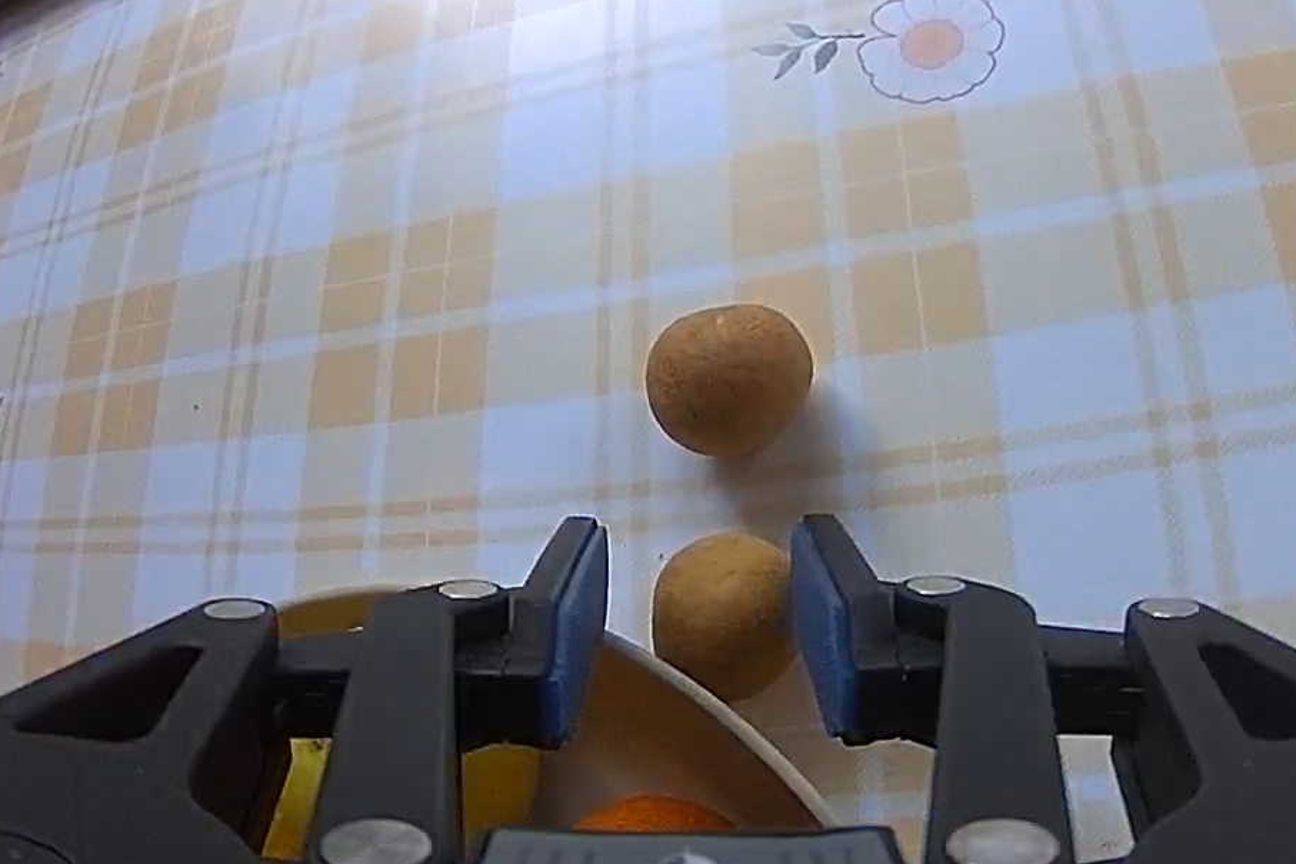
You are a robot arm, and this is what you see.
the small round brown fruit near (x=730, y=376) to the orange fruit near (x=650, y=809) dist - 73 mm.
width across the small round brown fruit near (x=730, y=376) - 29 mm.
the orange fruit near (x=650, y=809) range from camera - 152 mm.
